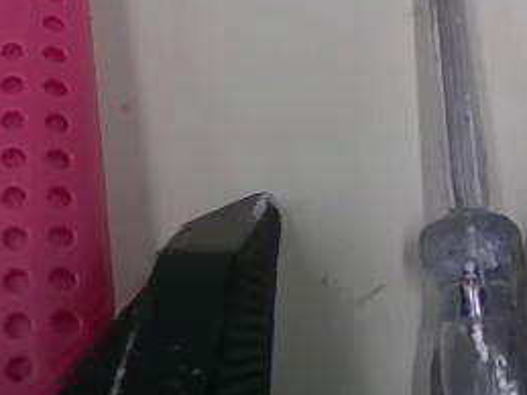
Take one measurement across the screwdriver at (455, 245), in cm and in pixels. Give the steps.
Actual size: about 1.3 cm
Endpoints: (419, 248), (521, 241)
Size in pixels = sqrt((521 - 419)^2 + (248 - 241)^2) = 102 px
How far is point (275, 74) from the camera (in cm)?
10.9
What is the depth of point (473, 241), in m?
0.098
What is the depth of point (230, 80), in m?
0.108
